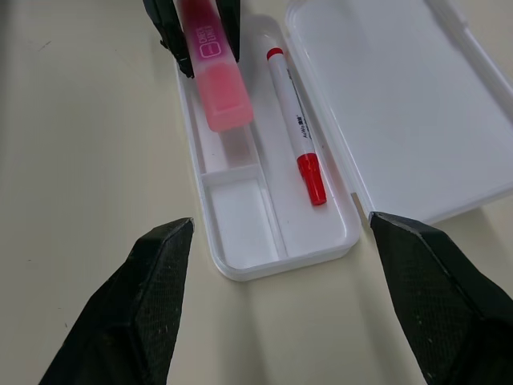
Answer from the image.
The real width of the red marker is roughly 1.3cm.
